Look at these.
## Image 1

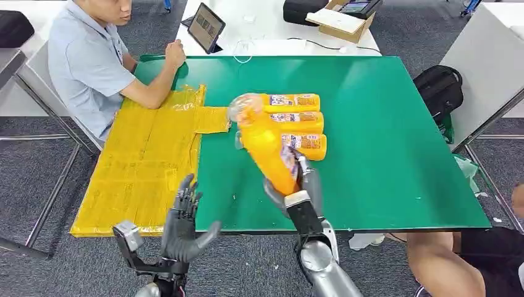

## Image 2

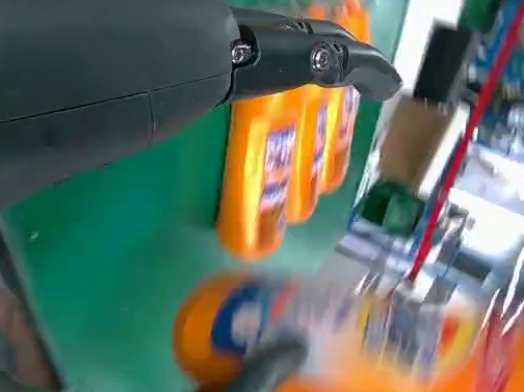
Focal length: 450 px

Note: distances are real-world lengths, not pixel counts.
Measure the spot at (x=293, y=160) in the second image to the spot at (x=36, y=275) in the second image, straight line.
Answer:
Approximately 30.3 cm
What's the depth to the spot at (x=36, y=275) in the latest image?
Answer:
Approximately 30.9 cm
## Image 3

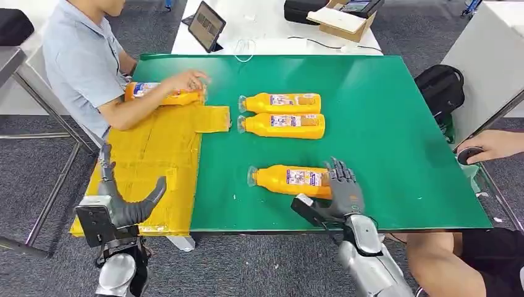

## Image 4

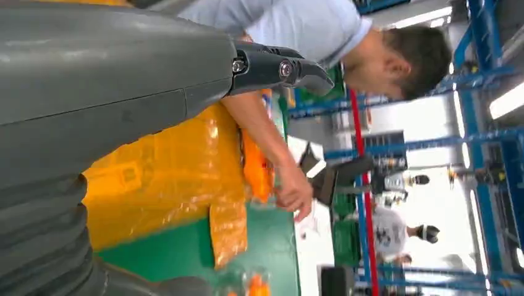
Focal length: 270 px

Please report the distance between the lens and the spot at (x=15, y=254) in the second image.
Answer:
Approximately 28.6 cm
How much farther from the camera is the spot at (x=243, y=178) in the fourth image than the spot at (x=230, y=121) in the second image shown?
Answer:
14.3 cm
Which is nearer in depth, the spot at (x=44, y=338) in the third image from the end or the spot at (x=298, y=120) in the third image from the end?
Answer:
The spot at (x=44, y=338) in the third image from the end
